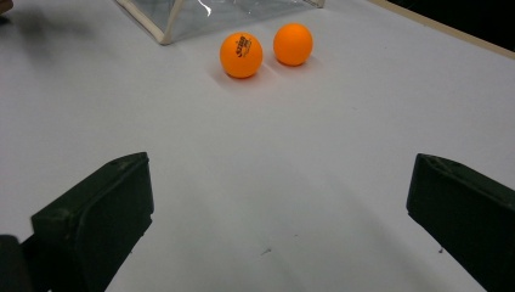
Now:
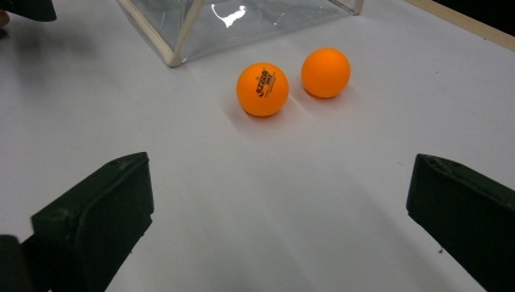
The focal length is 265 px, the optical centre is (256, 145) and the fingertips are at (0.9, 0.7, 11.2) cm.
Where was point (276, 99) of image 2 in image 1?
[252, 60]
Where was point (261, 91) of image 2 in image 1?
[240, 52]
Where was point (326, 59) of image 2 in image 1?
[292, 31]
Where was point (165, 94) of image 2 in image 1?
[159, 64]
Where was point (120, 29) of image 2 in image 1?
[115, 18]
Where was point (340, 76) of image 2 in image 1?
[305, 44]
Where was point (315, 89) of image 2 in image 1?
[284, 57]
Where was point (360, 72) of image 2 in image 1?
[322, 47]
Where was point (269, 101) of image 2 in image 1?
[246, 62]
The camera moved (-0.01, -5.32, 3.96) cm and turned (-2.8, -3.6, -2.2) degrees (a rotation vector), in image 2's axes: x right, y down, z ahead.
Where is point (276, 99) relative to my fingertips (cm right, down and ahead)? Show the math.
In image 1: (252, 60)
Lens distortion: small
Corrected for the turn = (252, 60) rotated by (2.8, 3.6, 2.2) degrees = (272, 46)
Disparity in y = 46 - 99 = -53 px
Pixels from centre = 46 - 145 = -99 px
Depth = (focal length * move down - pixels from centre * move ahead) / disparity = (265 * (-5.32) - (-99) * 3.96) / (-53) = (-1409.8 - (-392.04)) / (-53) = -1017.76 / (-53) = 19.2 cm
Right of the camera = (x - centre x) * depth / focal length = (276 - 256) * 19.2 / 265 = 1.4 cm
Down from the camera = (y - centre y) * depth / focal length = (99 - 145) * 19.2 / 265 = -3.3 cm
From the fingertips = (right, down, depth) - fingertips = (1.4, -3.3, 19.2) - (0.9, 0.7, 11.2) = (0.5, -4.0, 8.0) cm
Between the fingers? no
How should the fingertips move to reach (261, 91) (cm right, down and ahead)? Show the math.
In image 1: (240, 52)
Lens distortion: small
Corrected for the turn = (240, 52) rotated by (2.8, 3.6, 2.2) degrees = (260, 37)
Disparity in y = 37 - 91 = -54 px
Pixels from centre = 37 - 145 = -108 px
Depth = (focal length * move down - pixels from centre * move ahead) / disparity = (265 * (-5.32) - (-108) * 3.96) / (-54) = (-1409.8 - (-427.68)) / (-54) = -982.12 / (-54) = 18.2 cm
Right of the camera = (x - centre x) * depth / focal length = (261 - 256) * 18.2 / 265 = 0.3 cm
Down from the camera = (y - centre y) * depth / focal length = (91 - 145) * 18.2 / 265 = -3.7 cm
From the fingertips = (right, down, depth) - fingertips = (0.3, -3.7, 18.2) - (0.9, 0.7, 11.2) = (-0.6, -4.4, 7.0) cm
Between the fingers? no
